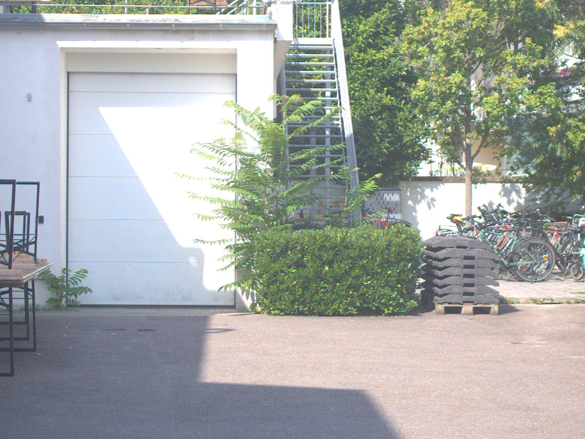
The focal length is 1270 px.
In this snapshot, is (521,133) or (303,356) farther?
(521,133)

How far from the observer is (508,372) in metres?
11.0

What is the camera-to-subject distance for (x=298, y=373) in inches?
425

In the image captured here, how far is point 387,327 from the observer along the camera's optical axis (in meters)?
14.7

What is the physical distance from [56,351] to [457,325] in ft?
17.8

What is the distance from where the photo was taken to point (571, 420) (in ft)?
28.4

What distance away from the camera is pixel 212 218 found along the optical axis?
18166 mm

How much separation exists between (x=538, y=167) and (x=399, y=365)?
52.6 feet

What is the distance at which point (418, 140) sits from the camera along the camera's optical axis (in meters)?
28.4

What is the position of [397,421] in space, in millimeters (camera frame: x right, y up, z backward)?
(693, -1327, -8408)

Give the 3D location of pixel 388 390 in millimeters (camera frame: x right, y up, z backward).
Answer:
(730, -1293, -9687)

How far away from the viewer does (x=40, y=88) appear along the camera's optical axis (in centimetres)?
1750

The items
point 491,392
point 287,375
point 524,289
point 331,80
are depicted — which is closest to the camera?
point 491,392

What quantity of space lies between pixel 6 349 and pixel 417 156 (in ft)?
59.1

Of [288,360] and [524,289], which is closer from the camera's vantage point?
[288,360]

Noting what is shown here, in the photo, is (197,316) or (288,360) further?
(197,316)

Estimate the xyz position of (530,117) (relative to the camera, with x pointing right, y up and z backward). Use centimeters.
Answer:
(510, 216, -2728)

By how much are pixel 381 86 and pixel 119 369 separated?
18.2 meters

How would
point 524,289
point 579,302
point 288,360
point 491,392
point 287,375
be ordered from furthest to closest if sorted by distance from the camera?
point 524,289 → point 579,302 → point 288,360 → point 287,375 → point 491,392

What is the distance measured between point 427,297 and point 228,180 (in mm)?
3260

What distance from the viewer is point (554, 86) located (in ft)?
77.8

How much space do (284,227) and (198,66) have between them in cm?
286

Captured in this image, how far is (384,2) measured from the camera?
29.2 m
